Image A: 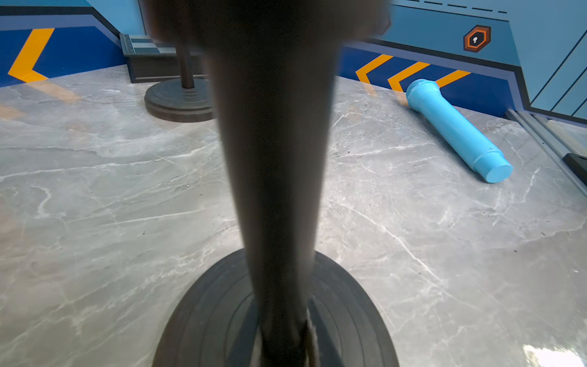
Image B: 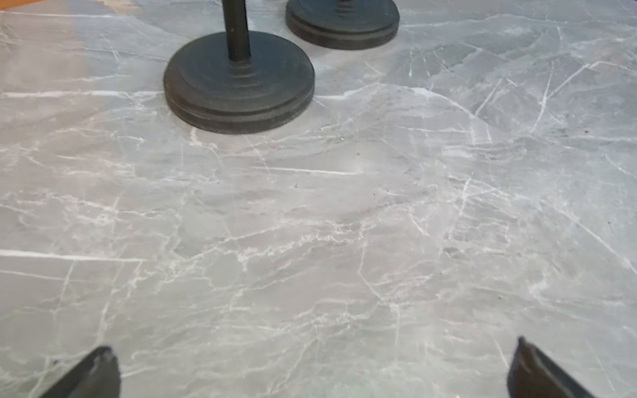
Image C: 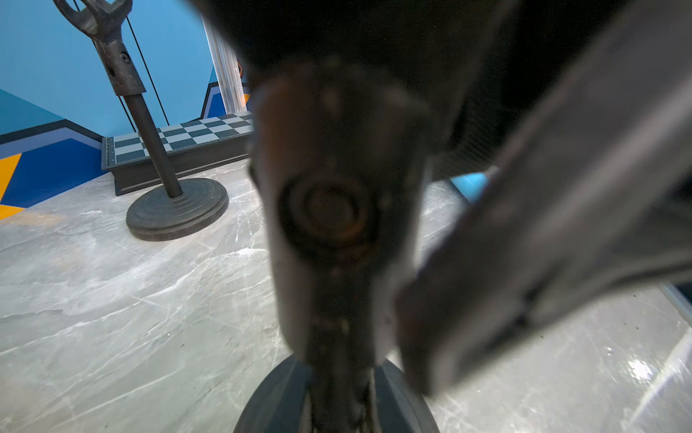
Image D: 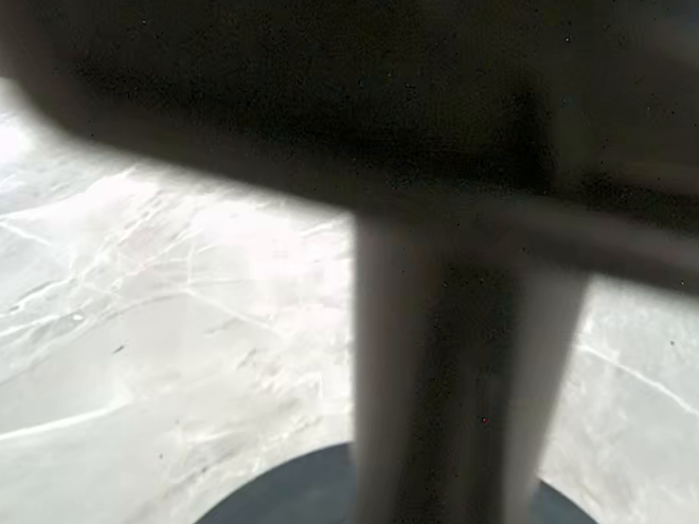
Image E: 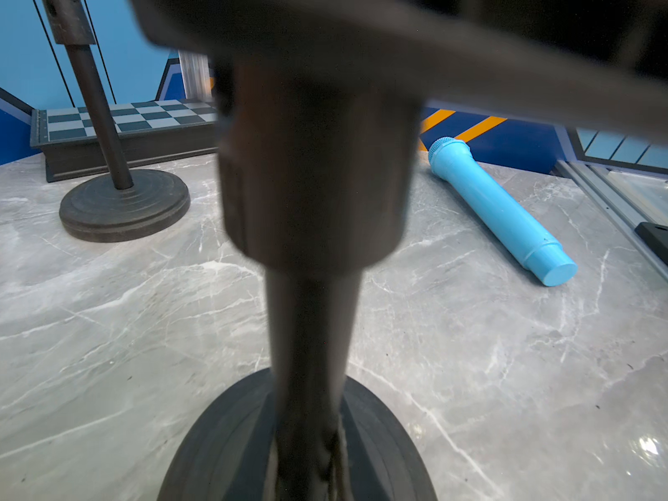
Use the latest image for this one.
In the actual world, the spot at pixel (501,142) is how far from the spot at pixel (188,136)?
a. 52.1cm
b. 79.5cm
a
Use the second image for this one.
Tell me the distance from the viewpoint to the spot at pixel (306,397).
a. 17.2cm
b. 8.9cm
a
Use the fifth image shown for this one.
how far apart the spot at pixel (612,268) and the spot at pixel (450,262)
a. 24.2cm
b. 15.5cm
b
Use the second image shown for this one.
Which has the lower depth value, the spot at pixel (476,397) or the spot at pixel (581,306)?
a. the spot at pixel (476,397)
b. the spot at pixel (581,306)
a
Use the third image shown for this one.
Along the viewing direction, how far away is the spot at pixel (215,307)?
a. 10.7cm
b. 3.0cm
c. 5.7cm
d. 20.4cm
d
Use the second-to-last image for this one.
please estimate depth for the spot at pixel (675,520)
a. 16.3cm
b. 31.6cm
a
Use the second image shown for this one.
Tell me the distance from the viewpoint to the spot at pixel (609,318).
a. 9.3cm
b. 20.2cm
b
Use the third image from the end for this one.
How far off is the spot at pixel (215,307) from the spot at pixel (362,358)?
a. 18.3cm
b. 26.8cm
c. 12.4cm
a
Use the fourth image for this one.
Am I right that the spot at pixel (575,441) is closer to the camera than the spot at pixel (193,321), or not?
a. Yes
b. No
a
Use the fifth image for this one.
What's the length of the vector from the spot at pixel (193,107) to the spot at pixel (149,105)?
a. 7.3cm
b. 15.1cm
a
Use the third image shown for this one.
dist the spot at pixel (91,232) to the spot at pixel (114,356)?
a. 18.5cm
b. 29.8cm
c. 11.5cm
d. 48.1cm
a
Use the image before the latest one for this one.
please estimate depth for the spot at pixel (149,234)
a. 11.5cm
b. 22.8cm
b
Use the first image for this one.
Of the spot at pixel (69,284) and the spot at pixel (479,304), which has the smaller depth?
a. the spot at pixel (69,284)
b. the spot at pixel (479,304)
a
